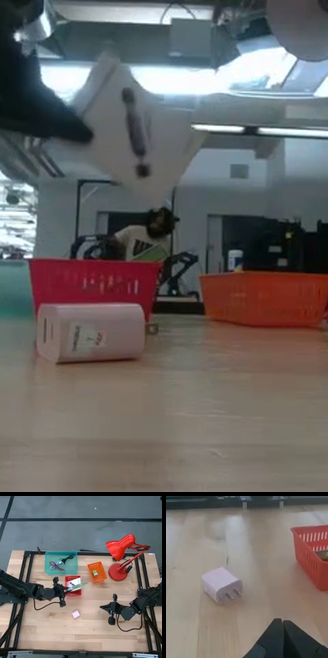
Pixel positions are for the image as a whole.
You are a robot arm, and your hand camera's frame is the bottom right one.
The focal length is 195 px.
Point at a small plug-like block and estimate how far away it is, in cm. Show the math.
Location: (222, 586)
Endpoints: (205, 592), (237, 578)
Apparent span = √((237 − 205)² + (592 − 578)²) = 35 px
True span ≈ 4.8 cm
Distance from the camera = focal length × true span / apparent span = 195 × 4.8 / 35 = 26.7 cm
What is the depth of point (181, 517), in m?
0.481
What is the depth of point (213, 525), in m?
0.454
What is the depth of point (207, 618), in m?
0.239
